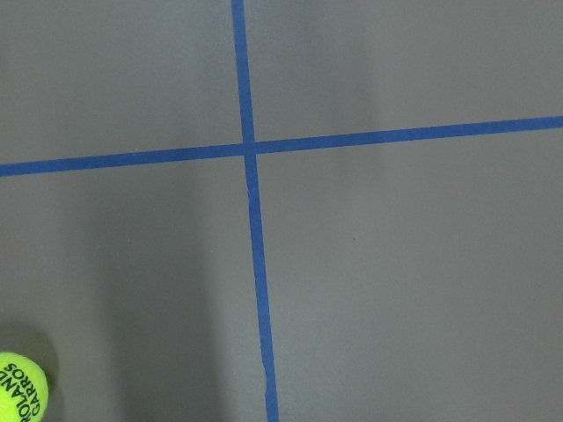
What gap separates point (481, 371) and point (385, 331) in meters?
0.091

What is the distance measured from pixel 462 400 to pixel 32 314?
0.372m

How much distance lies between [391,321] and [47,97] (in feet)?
1.125

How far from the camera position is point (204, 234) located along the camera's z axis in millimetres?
340

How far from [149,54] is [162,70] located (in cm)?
1.6

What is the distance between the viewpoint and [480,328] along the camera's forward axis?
34.9cm

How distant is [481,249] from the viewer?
348 millimetres

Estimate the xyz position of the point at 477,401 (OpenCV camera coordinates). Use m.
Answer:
(0.169, 0.166, 0.350)

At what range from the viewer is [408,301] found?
346mm

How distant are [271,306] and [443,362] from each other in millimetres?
156

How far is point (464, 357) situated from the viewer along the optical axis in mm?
349

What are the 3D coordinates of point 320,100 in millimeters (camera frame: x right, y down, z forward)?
(33, -91, 340)

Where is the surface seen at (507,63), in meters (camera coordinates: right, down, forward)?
(0.192, -0.124, 0.344)

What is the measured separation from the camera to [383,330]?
0.346 metres

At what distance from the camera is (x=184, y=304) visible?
341mm

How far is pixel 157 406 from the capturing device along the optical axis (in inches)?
13.45

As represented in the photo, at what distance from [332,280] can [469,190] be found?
14.0cm

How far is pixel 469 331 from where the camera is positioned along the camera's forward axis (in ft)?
1.143
